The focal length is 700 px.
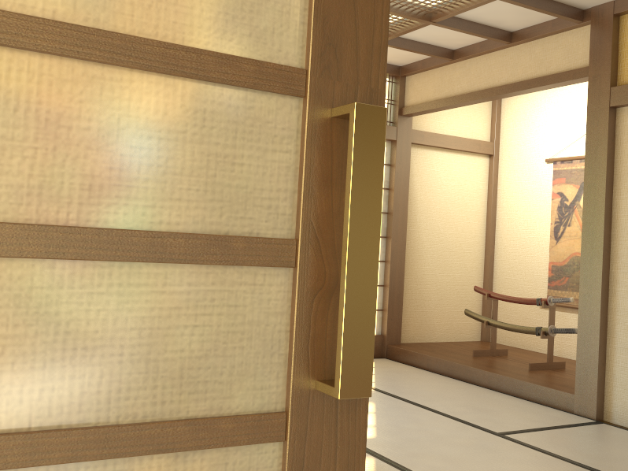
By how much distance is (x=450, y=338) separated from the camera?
25.2 feet

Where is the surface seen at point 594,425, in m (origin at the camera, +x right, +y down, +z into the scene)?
(1.90, 1.29, 4.82)

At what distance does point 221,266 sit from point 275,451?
0.20 meters

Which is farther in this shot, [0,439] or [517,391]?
[517,391]

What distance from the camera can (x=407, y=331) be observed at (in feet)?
24.2

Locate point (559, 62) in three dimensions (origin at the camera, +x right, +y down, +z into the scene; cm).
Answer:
(193, -136, 550)

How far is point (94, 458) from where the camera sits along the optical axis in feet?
2.08

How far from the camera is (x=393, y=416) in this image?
4.73 meters

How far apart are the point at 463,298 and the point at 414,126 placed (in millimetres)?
1980

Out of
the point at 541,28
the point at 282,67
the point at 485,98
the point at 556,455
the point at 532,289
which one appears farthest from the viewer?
the point at 532,289

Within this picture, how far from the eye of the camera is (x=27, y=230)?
1.97ft

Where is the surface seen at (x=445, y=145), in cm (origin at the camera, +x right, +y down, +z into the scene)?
(141, -97, 749)

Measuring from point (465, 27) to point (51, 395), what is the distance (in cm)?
550

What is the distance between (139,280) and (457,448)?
3.74 metres

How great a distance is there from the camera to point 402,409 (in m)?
4.95

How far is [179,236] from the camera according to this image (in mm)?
669

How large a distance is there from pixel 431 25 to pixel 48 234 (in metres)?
5.61

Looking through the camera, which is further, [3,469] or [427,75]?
[427,75]

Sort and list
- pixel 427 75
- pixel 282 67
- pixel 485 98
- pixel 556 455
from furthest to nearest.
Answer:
pixel 427 75
pixel 485 98
pixel 556 455
pixel 282 67

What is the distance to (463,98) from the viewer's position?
6.38 metres

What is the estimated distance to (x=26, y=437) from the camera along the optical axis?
0.60m

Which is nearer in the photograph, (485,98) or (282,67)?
(282,67)

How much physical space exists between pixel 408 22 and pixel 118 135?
5376mm
